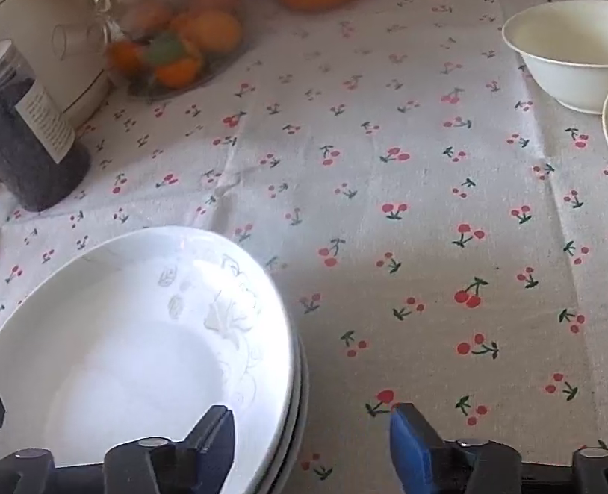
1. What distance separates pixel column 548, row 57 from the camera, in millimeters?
321 mm
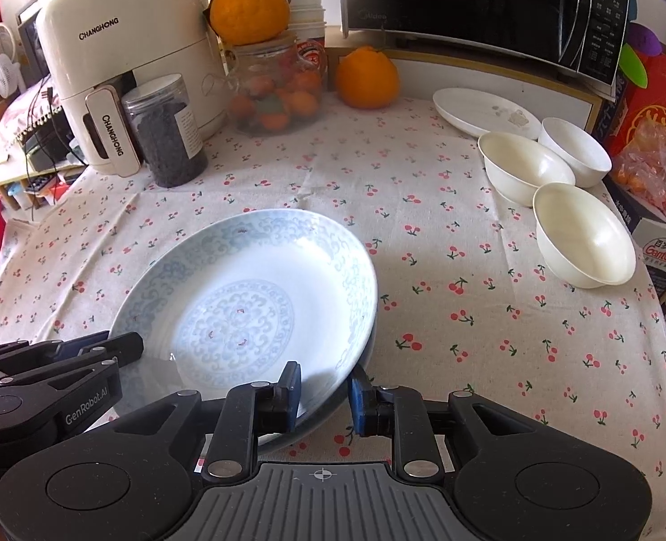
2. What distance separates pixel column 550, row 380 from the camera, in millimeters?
187 mm
